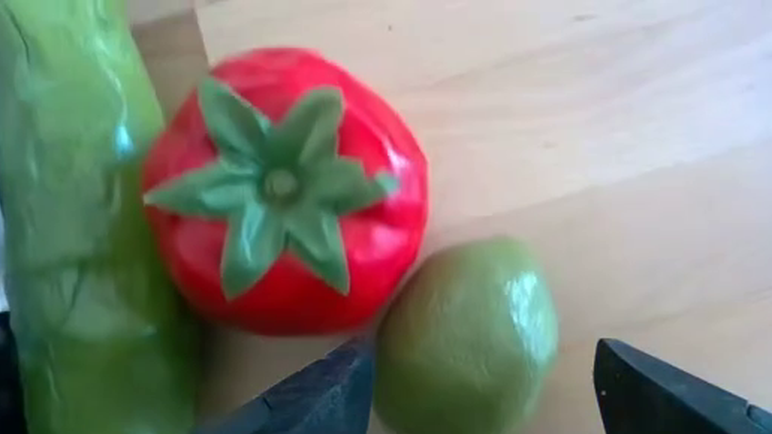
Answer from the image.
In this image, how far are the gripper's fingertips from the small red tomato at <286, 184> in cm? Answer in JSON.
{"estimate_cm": 6.0}
